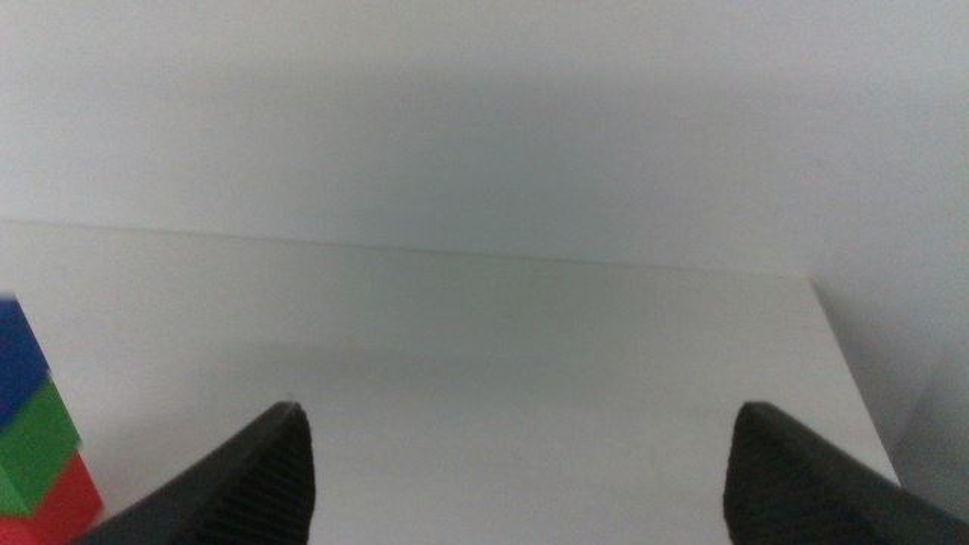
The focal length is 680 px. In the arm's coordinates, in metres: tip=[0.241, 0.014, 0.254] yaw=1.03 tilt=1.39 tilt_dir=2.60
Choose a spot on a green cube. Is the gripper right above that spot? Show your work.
Green cube: pixel (38, 436)
Where the gripper would land: below the image
Offset right in the image ≈ -0.226 m
Offset up in the image ≈ 0.165 m
Image right, in the arm's axes = (cos(yaw), sin(yaw)) = (cos(1.03), sin(1.03)) = (0.515, 0.857)
Image up, in the arm's axes = (-sin(yaw), cos(yaw)) = (-0.857, 0.515)
Move = offset right × image right + offset up × image up = -0.226 × (0.515, 0.857) + 0.165 × (-0.857, 0.515) = (-0.258, -0.109) m
New position = tip + move = (0.241, 0.014) + (-0.258, -0.109) = (-0.017, -0.095) m
Distance to move = √((-0.258)² + (-0.109)²) = 0.280 m
Lined up (within 0.02 m)? 0.280 ≥ 0.02, so no
